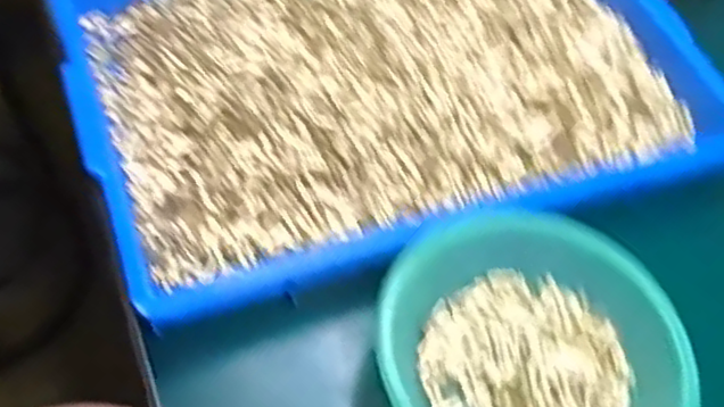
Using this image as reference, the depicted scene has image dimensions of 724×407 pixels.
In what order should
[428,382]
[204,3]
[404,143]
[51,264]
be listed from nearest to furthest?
[428,382]
[404,143]
[204,3]
[51,264]

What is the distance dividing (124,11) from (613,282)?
0.392 metres

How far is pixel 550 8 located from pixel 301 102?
221 millimetres

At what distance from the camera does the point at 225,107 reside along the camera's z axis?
0.501 m

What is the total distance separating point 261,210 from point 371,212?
0.225 ft

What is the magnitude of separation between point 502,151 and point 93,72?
0.285 m

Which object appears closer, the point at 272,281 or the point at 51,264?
the point at 272,281

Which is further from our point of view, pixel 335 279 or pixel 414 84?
pixel 414 84

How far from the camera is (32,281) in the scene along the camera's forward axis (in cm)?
125.6

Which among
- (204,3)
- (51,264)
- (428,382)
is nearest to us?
(428,382)

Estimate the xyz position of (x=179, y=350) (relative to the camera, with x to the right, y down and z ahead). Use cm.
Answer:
(-10.6, 8.5, 43.8)

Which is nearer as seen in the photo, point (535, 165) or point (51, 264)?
point (535, 165)

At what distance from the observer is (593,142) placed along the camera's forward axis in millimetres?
531

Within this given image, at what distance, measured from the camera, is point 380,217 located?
48.1cm

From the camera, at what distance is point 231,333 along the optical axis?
449mm

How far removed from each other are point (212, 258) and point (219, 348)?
5.3cm

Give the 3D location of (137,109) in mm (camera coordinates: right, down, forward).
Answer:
(-157, -65, 520)

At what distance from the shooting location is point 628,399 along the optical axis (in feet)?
1.438

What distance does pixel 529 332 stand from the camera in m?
0.451

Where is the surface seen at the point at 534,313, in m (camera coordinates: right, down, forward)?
(0.098, 0.064, 0.457)

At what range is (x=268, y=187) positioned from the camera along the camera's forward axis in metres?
0.479

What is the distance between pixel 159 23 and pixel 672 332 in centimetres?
39.8

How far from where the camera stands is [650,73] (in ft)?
1.898
